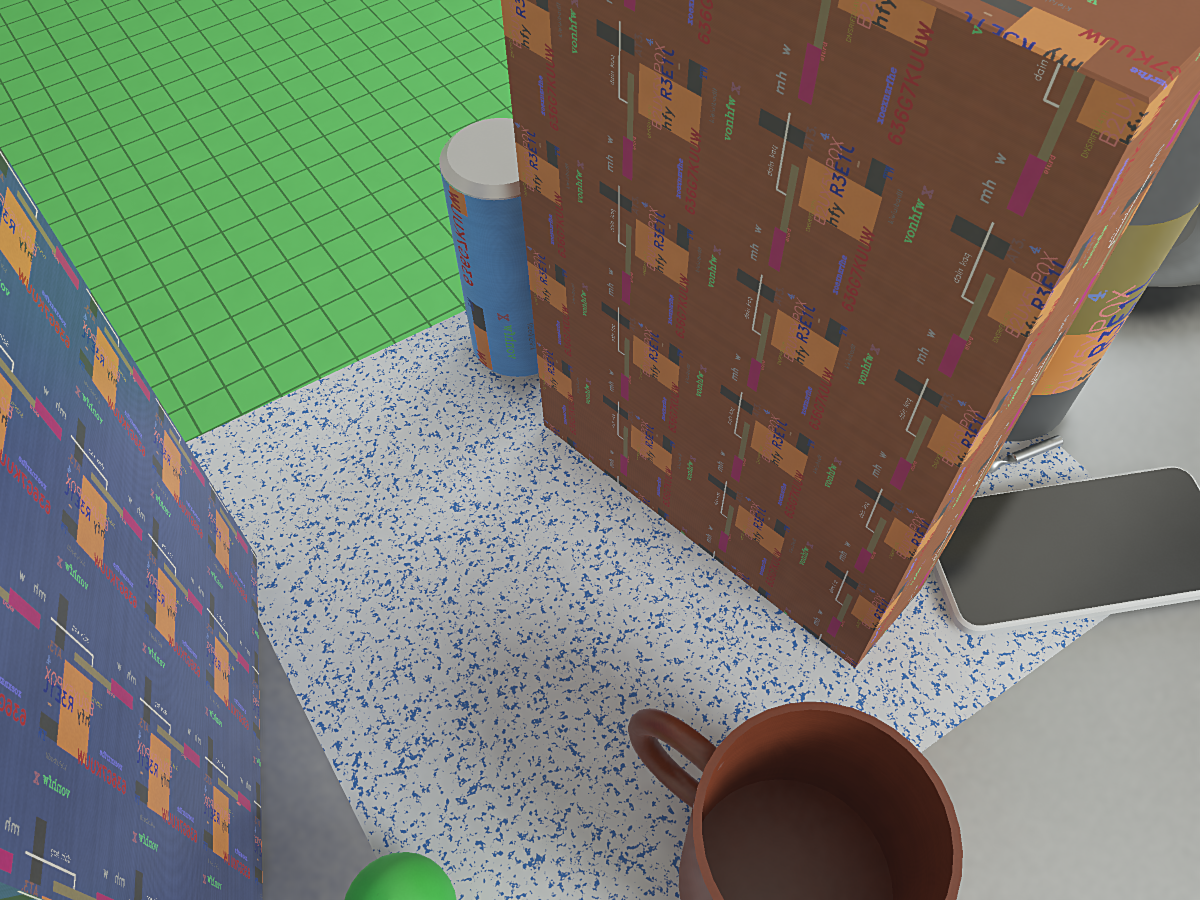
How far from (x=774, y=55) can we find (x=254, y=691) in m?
0.34

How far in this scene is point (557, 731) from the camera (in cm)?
43.8

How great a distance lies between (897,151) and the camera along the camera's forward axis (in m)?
0.25

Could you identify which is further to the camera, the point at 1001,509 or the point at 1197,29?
the point at 1001,509

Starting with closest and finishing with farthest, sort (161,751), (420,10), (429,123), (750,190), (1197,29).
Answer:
(1197,29)
(750,190)
(161,751)
(429,123)
(420,10)

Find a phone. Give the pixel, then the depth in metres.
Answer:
[1073,551], 0.474 metres

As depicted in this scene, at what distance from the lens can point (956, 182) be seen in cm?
24.7

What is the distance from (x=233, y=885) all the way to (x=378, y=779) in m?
0.07

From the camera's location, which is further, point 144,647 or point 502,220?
point 502,220

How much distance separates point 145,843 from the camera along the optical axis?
0.30 m

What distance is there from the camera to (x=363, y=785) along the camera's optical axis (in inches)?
16.77

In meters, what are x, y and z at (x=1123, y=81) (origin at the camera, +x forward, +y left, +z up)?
(0.205, -0.107, 0.075)

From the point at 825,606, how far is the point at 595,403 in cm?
13.8

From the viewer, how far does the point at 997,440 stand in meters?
0.35

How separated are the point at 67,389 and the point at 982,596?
381mm

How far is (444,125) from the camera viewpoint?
1614 millimetres

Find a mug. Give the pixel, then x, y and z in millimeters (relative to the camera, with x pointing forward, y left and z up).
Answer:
[806,808], at (414, -85, -147)

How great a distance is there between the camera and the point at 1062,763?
1.403 feet

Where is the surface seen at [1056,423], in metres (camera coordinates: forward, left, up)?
(0.518, -0.235, 0.014)
